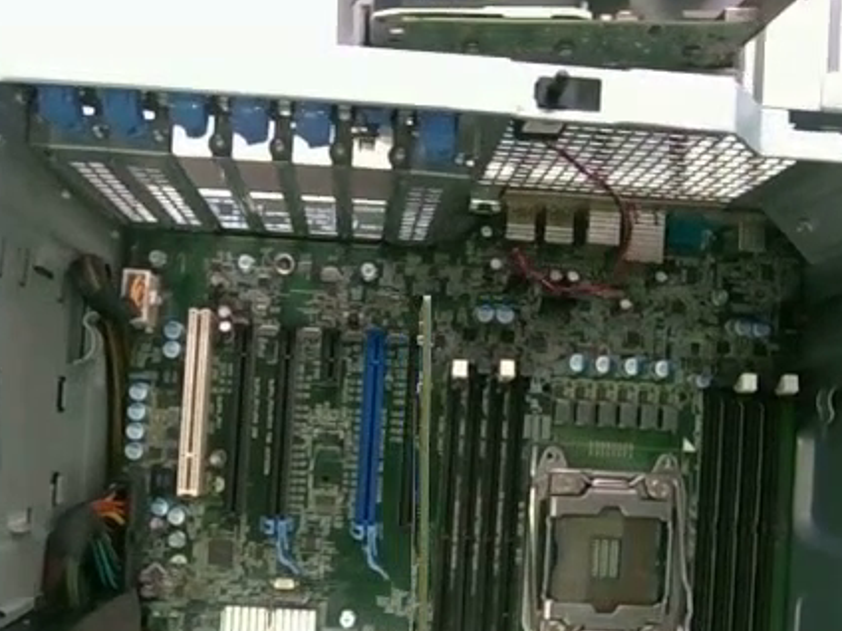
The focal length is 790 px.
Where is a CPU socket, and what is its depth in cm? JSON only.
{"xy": [606, 570], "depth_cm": 37.1}
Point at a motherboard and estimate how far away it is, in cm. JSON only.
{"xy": [487, 461], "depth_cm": 37.0}
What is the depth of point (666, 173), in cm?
30.9
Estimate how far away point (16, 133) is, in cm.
25.4
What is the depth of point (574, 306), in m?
0.371
